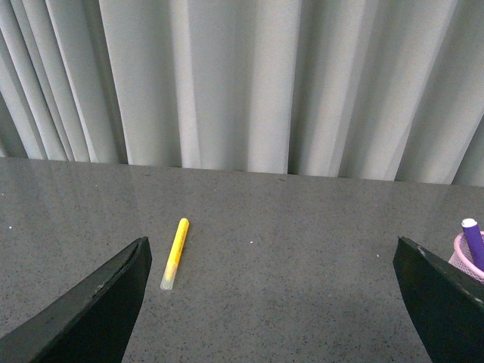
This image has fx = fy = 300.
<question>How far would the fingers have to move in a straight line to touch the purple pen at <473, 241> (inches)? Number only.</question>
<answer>13.6</answer>
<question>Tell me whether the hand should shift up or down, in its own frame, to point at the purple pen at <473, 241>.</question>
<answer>down</answer>
